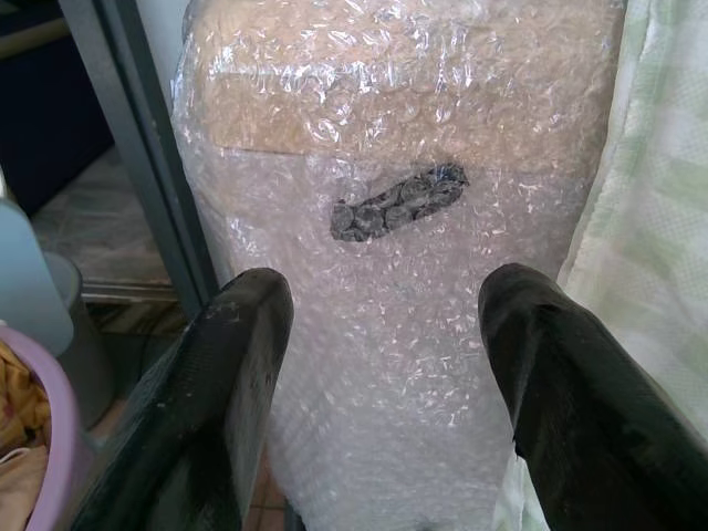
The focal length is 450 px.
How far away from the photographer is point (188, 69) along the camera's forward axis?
175 millimetres

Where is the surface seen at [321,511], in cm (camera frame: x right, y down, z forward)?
(-2.9, 19.5, 35.0)

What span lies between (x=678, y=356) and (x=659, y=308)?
0.057 ft

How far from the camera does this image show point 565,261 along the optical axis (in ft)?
0.532

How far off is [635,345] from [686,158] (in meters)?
0.061

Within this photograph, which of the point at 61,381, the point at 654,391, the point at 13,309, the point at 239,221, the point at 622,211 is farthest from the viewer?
the point at 13,309

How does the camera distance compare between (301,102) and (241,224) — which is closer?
(301,102)

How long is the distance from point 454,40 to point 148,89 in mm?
720

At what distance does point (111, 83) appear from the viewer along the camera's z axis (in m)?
0.697

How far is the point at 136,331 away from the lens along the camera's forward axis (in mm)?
1037

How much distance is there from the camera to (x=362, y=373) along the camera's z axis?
0.751 feet

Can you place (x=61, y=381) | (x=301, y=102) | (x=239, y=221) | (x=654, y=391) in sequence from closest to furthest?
(x=654, y=391)
(x=301, y=102)
(x=239, y=221)
(x=61, y=381)

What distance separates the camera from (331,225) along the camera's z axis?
187 mm

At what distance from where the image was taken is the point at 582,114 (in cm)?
14.8

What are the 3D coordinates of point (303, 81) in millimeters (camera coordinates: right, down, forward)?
(-20, -66, 162)

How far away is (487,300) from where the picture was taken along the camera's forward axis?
0.103 meters

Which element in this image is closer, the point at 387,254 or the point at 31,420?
the point at 387,254

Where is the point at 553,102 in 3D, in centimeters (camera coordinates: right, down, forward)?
(6.5, -5.3, 14.8)

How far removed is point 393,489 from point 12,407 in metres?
0.282

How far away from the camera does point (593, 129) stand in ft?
0.487

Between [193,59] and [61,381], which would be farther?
[61,381]

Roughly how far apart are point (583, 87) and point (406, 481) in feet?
0.796

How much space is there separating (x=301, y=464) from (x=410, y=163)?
24.7 cm
